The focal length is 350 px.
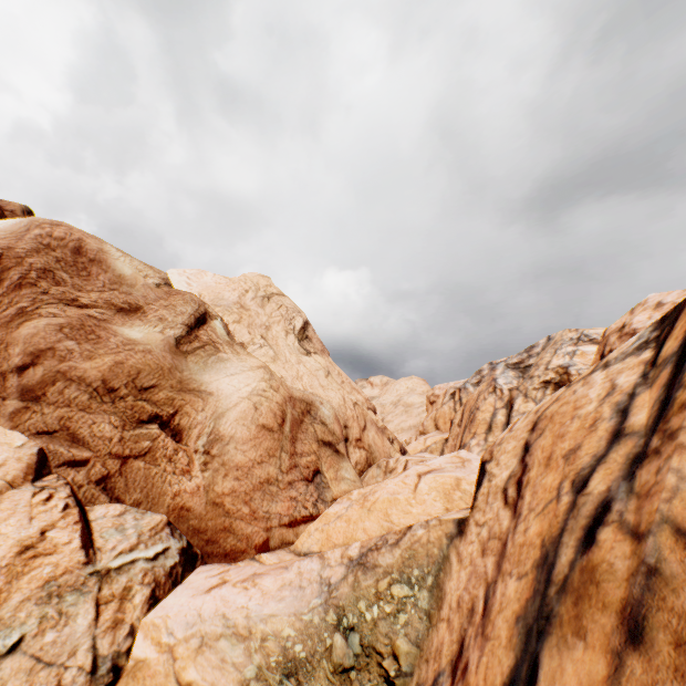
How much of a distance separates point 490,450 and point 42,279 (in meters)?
15.5

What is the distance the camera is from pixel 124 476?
36.5 feet

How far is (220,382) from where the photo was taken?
13905 millimetres

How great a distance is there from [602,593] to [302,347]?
2074cm

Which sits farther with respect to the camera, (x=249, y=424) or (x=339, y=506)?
(x=339, y=506)

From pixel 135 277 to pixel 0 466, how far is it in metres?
7.96

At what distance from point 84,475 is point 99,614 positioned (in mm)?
4150

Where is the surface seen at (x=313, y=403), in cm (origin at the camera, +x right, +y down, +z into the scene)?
(-141, 290, 1683)

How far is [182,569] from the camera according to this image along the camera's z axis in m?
10.6

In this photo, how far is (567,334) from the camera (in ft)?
81.3

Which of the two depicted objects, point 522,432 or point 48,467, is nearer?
point 522,432

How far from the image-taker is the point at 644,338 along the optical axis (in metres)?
5.34

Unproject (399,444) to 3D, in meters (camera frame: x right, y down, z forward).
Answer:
(4.04, 7.26, 25.24)

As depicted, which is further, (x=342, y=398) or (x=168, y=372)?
(x=342, y=398)

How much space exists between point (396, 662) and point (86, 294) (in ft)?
49.0

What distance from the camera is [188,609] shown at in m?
8.90

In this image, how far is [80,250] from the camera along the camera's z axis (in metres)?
13.8

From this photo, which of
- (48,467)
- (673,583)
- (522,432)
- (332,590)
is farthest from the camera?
(48,467)

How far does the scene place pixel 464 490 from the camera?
38.0ft

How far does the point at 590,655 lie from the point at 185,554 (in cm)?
1160

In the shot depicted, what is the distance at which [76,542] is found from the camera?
8954 millimetres

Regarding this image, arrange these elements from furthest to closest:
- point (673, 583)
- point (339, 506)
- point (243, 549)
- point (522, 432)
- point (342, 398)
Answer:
point (342, 398)
point (339, 506)
point (243, 549)
point (522, 432)
point (673, 583)

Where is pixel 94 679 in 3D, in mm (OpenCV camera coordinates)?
(-5292, 7182, 7448)
